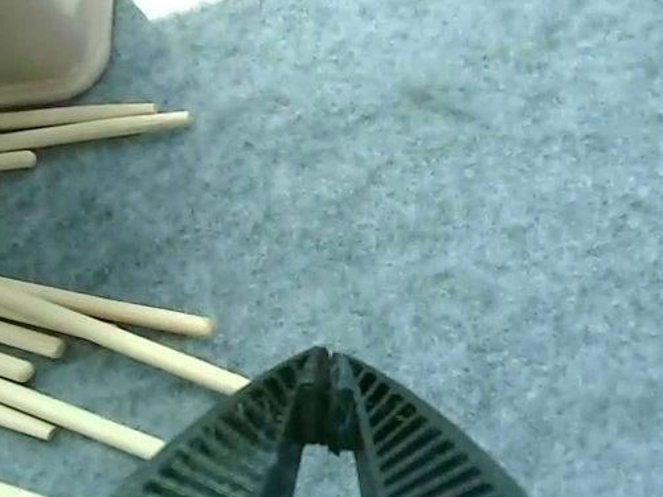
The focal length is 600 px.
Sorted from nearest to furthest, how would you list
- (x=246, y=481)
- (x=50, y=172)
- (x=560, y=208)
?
(x=246, y=481) < (x=560, y=208) < (x=50, y=172)

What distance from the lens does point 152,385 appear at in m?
0.17

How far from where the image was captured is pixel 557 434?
0.15m

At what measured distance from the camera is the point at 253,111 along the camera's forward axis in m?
0.20

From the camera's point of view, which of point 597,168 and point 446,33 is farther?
point 446,33

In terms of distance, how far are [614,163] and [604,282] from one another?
0.04m

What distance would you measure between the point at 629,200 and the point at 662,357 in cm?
4.6

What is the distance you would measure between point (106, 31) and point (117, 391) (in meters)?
0.13

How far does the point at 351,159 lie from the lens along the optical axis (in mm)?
187

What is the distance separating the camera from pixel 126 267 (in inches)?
7.17

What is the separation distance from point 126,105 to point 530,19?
137mm

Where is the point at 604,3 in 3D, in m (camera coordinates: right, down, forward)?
(0.092, -0.083, 0.198)

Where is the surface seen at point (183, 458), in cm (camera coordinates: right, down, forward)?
(-2.3, 3.3, 9.5)

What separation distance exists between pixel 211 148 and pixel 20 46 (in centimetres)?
6.4

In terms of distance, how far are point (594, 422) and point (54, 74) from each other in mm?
196

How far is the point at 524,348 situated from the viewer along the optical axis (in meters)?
0.16

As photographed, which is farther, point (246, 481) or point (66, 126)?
point (66, 126)

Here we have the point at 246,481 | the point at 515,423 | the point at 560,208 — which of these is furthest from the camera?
the point at 560,208

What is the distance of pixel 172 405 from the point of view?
164 millimetres

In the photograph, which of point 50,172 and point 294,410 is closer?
point 294,410

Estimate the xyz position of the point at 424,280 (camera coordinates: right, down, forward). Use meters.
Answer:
(0.026, 0.009, 0.169)

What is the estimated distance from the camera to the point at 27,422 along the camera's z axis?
0.17 meters

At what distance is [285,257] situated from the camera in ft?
0.58
